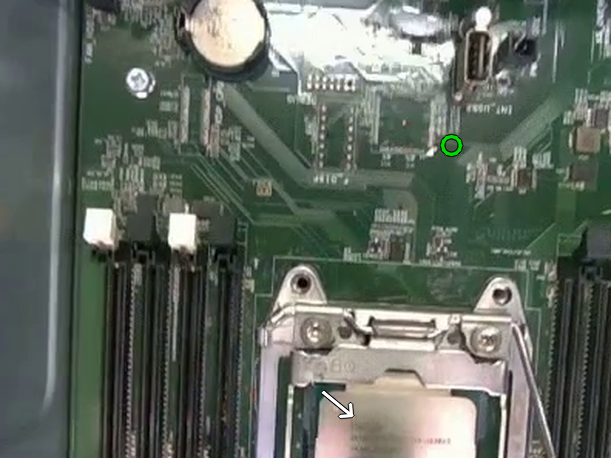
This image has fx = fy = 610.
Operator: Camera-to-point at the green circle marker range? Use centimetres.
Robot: 17.2
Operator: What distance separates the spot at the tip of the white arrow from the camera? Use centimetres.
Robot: 16.2
